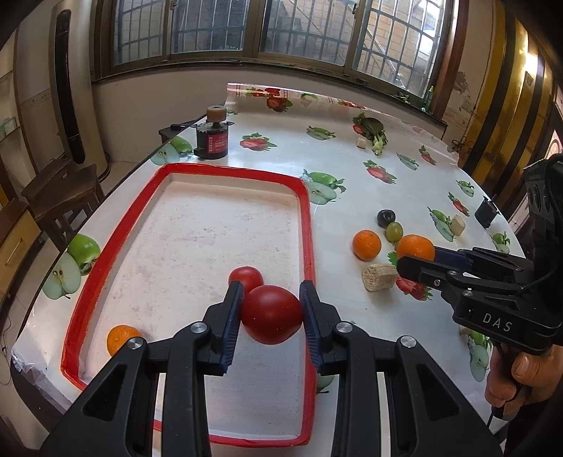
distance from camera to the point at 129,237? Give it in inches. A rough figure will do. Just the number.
8

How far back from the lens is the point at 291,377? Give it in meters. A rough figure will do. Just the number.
0.15

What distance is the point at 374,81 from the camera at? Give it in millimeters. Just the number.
1031

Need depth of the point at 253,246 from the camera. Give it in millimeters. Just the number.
236

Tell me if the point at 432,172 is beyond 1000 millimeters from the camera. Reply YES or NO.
NO

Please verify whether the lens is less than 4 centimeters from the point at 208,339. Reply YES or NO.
NO

